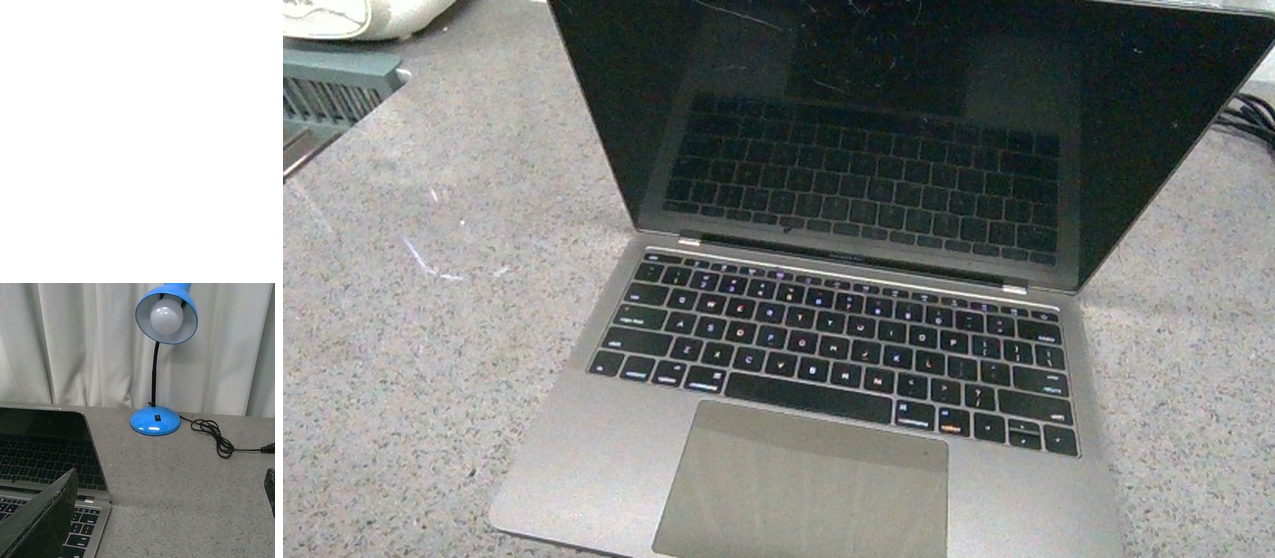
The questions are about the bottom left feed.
### How far is the laptop at (28, 455) displaced sideways from the gripper fingers? Answer in mm. Digits only. Use signs: + is right.
-186

### How far is it, along the gripper's heading, from the fingertips to the laptop at (28, 455)? Answer in mm. Digits only.
191

